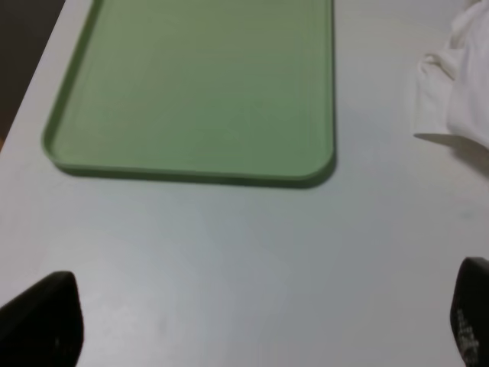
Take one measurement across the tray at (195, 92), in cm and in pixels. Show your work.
Real span ≈ 26.7 cm
Edges: (58, 94), (334, 94)
Span in pixels = 334 − 58 = 276 px
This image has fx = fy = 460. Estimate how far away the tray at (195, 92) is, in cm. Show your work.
Distance = focal length × real span ÷ span in pixels = 460 × 26.7 ÷ 276 = 44.5 cm
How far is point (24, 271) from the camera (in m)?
0.36
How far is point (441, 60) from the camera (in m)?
0.44
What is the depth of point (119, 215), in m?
0.39
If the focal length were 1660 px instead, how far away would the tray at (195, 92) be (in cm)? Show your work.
Distance = focal length × real span ÷ span in pixels = 1660 × 26.7 ÷ 276 = 160.6 cm
